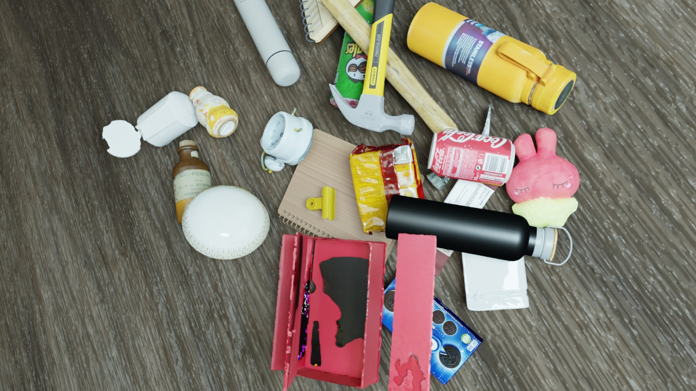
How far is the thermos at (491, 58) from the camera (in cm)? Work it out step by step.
Edges: (412, 19), (568, 96)
Real size parallel to the image plane ≈ 24.0 cm
Size in pixels = √((568 - 412)² + (96 - 19)²) = 174 px
Focal length ≈ 500 px
Depth = focal length · real size / size in pixels = 500 · 24.0 / 174 = 69.0 cm
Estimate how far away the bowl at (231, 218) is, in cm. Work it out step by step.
Edges: (181, 222), (270, 222)
Real size parallel to the image plane ≈ 15.3 cm
Size in pixels = 270 - 181 = 89 px
Depth = focal length · real size / size in pixels = 500 · 15.3 / 89 = 86.0 cm
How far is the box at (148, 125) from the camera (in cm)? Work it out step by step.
Edges: (106, 150), (194, 107)
Real size parallel to the image plane ≈ 18.4 cm
Size in pixels = √((194 - 106)² + (150 - 107)²) = 98 px
Depth = focal length · real size / size in pixels = 500 · 18.4 / 98 = 93.9 cm
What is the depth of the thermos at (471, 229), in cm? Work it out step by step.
Edges: (387, 216), (556, 245)
Real size parallel to the image plane ≈ 22.4 cm
Size in pixels = √((556 - 387)² + (245 - 216)²) = 171 px
Depth = focal length · real size / size in pixels = 500 · 22.4 / 171 = 65.5 cm
